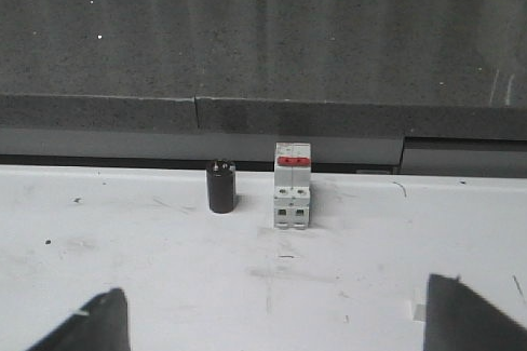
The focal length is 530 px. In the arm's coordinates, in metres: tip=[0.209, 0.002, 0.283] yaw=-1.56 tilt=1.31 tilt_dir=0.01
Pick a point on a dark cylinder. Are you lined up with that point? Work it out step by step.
Dark cylinder: at (220, 170)
Going straight down, the gripper lands: below the image
Offset right in the image ≈ -0.058 m
Offset up in the image ≈ 0.365 m
Image right, in the arm's axes = (cos(yaw), sin(yaw)) = (cos(-1.56), sin(-1.56)) = (0.011, -1.000)
Image up, in the arm's axes = (-sin(yaw), cos(yaw)) = (1.000, 0.011)
Move = offset right × image right + offset up × image up = -0.058 × (0.011, -1.000) + 0.365 × (1.000, 0.011) = (0.364, 0.062) m
New position = tip + move = (0.209, 0.002) + (0.364, 0.062) = (0.573, 0.064) m
Length of the move = √(0.364² + 0.062²) = 0.369 m
Lined up (within 0.02 m)? 0.369 ≥ 0.02, so no
